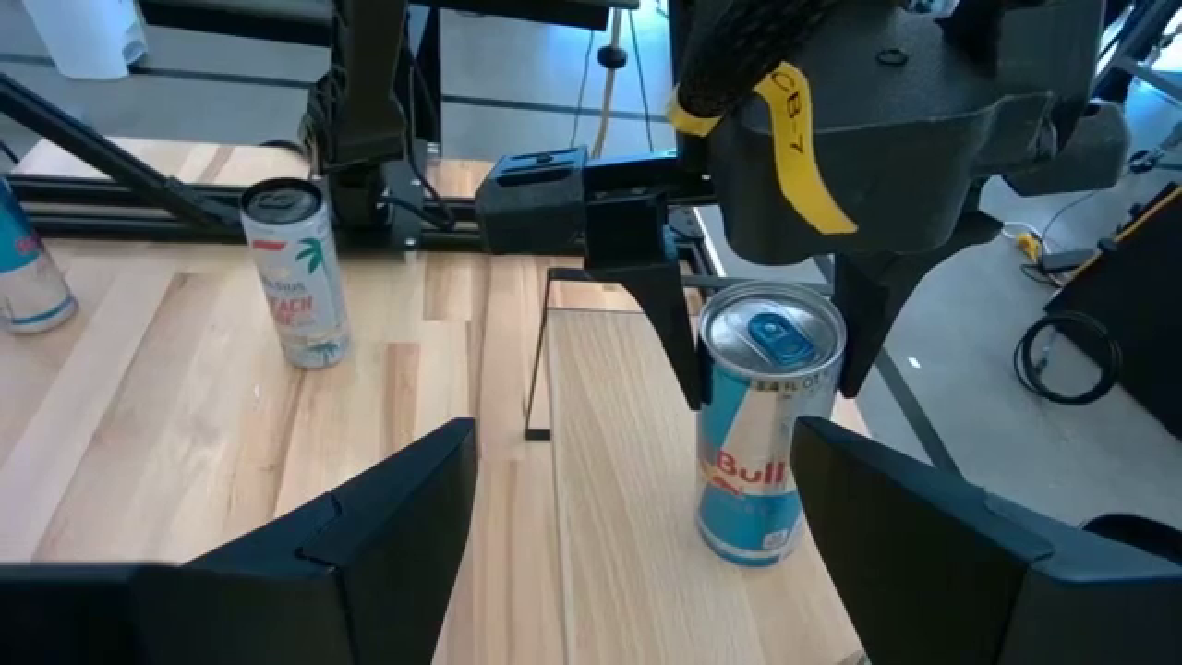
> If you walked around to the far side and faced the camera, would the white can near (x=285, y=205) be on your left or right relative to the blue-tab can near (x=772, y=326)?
right
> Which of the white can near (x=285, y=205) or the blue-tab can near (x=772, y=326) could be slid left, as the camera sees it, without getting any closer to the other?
the white can
